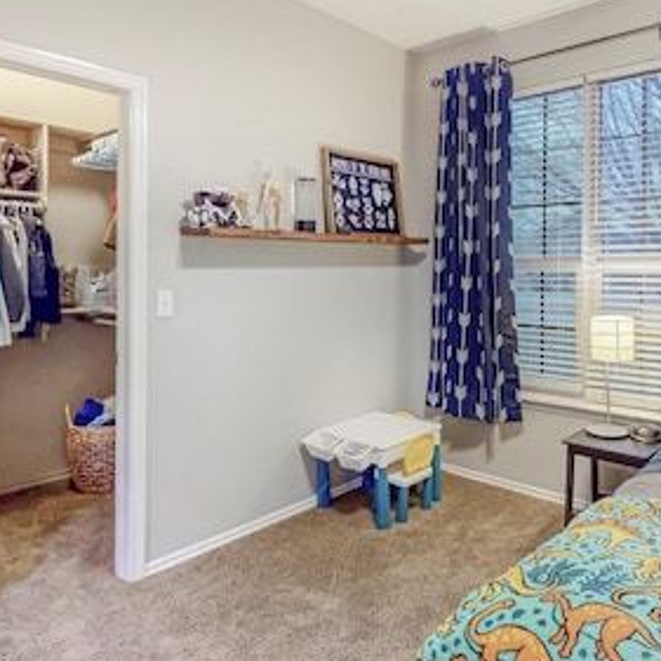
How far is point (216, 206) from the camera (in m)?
2.640
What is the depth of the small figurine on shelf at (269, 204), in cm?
292.8
